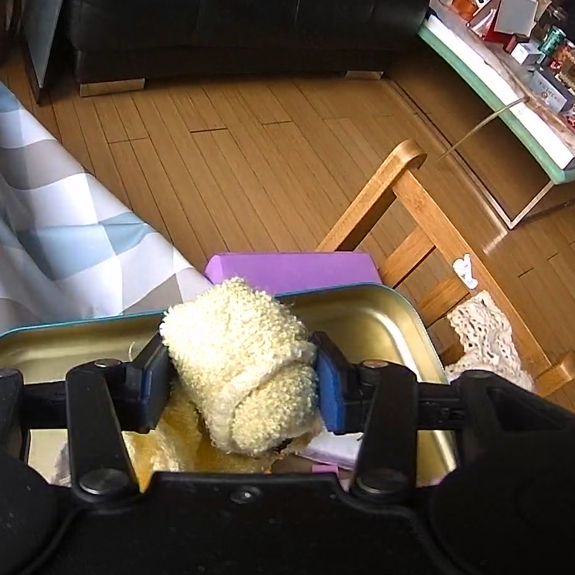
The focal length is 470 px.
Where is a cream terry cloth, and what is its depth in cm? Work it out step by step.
Location: (242, 354)
Edge pixels: (189, 396), (306, 337)
Apparent size = sqrt((306 - 189)**2 + (396 - 337)**2) = 131 px
True size ~ 3.6 cm
Distance from the camera = focal length * true size / apparent size = 470 * 3.6 / 131 = 12.9 cm
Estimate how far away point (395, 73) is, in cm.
148.7
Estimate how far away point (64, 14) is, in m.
0.827
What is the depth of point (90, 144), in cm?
92.6
